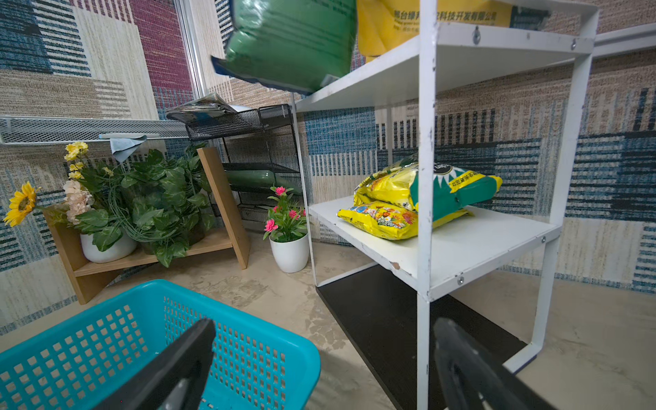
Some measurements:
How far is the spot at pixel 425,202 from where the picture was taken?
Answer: Approximately 0.168 m.
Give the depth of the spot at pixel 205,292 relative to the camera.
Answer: Approximately 0.532 m.
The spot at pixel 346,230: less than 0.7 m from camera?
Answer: Yes.
